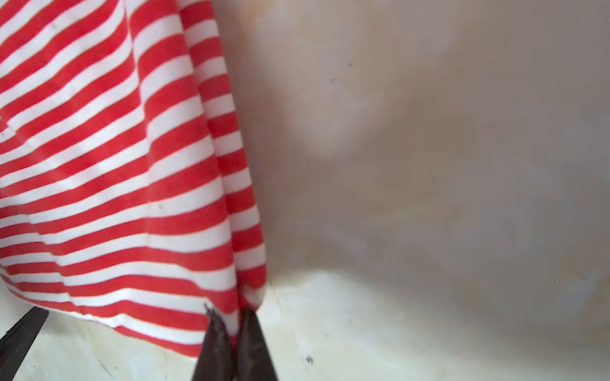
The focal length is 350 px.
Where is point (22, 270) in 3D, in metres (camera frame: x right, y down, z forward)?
(-0.161, 0.044, 0.181)

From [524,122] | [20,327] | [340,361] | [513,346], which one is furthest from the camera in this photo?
[20,327]

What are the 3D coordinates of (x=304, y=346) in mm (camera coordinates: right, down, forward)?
(-2, 48, 128)

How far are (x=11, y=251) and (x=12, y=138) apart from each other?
0.077 metres

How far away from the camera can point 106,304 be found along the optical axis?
5.98 inches

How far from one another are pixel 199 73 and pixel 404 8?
0.170 ft

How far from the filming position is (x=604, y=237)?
85mm

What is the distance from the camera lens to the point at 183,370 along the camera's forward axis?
0.532 feet

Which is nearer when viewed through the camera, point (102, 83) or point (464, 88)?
point (464, 88)

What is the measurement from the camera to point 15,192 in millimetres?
152

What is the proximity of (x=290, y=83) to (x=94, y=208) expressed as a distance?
0.097 meters

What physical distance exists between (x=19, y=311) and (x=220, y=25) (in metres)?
0.253

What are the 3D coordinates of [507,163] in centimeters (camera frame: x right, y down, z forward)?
(4.1, -0.6, 8.5)

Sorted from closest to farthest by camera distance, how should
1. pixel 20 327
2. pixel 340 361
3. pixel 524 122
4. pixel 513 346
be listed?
pixel 524 122 < pixel 513 346 < pixel 340 361 < pixel 20 327

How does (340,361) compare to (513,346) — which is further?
(340,361)

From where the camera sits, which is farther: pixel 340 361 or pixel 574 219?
pixel 340 361

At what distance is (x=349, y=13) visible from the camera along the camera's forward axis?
8.1cm

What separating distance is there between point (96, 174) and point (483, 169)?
0.410 ft

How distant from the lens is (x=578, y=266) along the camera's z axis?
8.9 cm

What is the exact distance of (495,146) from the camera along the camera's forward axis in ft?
0.275

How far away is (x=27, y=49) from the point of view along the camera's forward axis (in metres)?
0.109

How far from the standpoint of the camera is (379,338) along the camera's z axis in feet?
0.378

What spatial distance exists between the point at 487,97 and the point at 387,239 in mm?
41
